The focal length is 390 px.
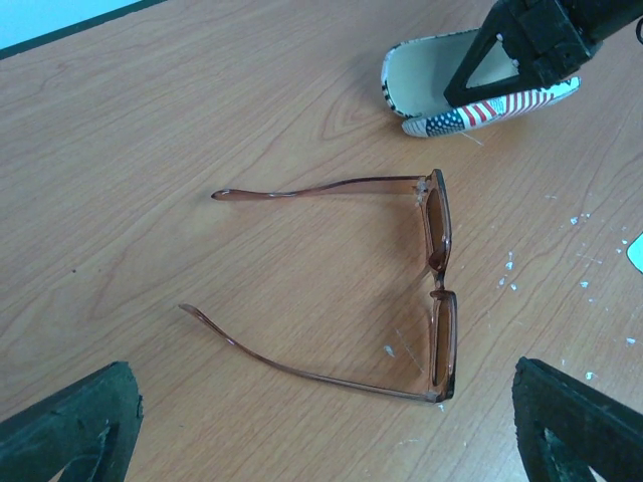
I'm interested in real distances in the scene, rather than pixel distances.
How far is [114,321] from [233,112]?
0.570ft

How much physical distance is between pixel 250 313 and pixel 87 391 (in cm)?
15.9

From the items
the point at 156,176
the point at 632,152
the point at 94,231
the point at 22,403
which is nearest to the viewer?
the point at 22,403

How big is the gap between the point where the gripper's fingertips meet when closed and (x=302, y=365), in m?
0.136

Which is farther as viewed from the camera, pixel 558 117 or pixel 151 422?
pixel 558 117

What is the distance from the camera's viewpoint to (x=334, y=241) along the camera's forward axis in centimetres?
26.6

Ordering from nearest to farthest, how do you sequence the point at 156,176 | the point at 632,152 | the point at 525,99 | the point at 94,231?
the point at 94,231
the point at 156,176
the point at 525,99
the point at 632,152

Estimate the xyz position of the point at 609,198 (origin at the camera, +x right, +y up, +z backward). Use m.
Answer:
(0.249, 0.038, -0.332)

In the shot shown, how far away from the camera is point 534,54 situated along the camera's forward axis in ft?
0.830

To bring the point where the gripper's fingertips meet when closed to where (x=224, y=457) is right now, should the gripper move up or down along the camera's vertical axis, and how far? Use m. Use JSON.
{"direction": "down", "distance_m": 0.075}

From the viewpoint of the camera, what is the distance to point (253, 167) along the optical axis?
28.3 centimetres

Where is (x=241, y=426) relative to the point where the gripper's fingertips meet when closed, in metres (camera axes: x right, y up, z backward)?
(-0.042, -0.062, -0.111)

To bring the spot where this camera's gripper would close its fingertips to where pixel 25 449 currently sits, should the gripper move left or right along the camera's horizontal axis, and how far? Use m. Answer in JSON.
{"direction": "left", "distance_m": 0.047}

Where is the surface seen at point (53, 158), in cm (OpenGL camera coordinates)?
(-17.5, 5.6, -25.7)

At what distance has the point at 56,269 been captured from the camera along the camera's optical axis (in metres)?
0.226

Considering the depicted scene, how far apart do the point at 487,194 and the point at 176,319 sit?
247 mm

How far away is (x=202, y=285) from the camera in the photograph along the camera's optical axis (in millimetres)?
237

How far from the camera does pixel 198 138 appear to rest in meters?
0.286

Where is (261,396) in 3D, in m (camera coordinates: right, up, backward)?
(-0.031, -0.084, -0.215)

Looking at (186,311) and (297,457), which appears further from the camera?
(186,311)

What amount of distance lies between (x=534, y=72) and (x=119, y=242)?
289 mm

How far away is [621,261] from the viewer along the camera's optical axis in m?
0.303

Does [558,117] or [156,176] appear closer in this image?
[156,176]

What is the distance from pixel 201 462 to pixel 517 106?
318 mm

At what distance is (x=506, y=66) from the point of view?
11.97 inches

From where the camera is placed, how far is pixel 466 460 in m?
0.217

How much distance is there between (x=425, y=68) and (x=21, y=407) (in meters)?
0.356
